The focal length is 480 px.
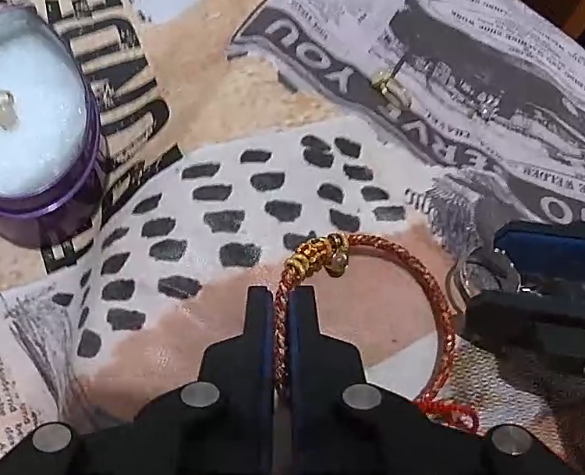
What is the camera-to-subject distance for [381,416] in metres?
0.077

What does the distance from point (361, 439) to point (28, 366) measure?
12.0 cm

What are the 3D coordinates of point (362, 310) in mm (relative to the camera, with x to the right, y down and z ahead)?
(20, 21, 136)

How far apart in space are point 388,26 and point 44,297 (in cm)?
21.2

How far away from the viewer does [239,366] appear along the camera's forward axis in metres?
0.094

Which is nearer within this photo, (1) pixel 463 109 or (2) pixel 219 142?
(2) pixel 219 142

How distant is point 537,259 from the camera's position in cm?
13.4

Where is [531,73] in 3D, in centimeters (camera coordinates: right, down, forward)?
(14.4, -9.4, 24.9)

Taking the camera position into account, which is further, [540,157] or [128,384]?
[540,157]

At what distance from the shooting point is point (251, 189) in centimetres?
14.7

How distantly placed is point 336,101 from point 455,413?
122 millimetres

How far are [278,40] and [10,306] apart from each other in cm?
14.8

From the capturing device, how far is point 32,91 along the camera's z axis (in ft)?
0.521

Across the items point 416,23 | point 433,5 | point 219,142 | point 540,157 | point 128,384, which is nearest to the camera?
point 128,384

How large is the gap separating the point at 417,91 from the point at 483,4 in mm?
138

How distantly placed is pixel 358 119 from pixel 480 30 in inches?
6.22

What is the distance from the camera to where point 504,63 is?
0.252 meters

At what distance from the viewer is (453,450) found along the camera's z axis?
0.070m

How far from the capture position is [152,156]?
16.5 cm

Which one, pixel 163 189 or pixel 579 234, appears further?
pixel 163 189

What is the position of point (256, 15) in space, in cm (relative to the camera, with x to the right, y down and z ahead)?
(-1.6, -9.7, 19.3)

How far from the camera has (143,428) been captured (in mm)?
73

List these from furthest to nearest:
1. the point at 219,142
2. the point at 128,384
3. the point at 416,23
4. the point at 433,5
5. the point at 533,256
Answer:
the point at 433,5, the point at 416,23, the point at 219,142, the point at 533,256, the point at 128,384
